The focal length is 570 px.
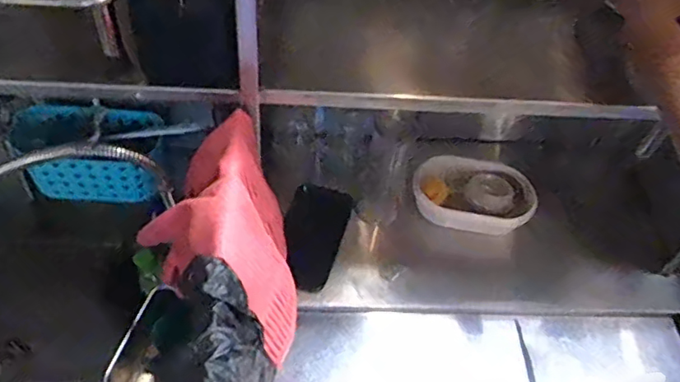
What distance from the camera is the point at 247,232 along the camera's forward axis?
49.5 cm

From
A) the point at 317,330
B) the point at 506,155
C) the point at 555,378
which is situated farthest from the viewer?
the point at 506,155

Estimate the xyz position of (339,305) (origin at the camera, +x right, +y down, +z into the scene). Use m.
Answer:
(-0.001, 0.152, 0.760)

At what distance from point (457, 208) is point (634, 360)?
310 mm

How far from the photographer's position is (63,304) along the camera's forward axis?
3.695ft

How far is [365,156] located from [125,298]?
24.24 inches

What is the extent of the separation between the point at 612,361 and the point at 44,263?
1005 mm

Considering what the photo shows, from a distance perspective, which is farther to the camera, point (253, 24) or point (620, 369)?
point (620, 369)

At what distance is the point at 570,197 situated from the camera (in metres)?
0.91

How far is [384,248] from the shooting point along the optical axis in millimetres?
855

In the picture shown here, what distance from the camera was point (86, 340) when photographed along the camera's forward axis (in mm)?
1138

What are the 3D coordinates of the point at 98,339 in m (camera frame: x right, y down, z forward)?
(-0.484, 0.297, 1.142)

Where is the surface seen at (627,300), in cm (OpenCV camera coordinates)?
(45.2, 17.1, 89.6)

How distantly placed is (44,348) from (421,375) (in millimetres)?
745

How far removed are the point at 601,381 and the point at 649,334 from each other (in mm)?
92

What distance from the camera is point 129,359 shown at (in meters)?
0.70

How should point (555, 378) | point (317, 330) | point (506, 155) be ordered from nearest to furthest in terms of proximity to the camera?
1. point (317, 330)
2. point (555, 378)
3. point (506, 155)

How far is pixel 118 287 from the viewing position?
3.755ft

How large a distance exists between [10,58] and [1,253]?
54.9 centimetres

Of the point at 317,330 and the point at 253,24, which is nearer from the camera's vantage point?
the point at 253,24

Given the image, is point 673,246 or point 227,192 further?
point 673,246

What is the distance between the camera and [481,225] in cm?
82.8

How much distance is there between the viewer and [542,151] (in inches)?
35.17
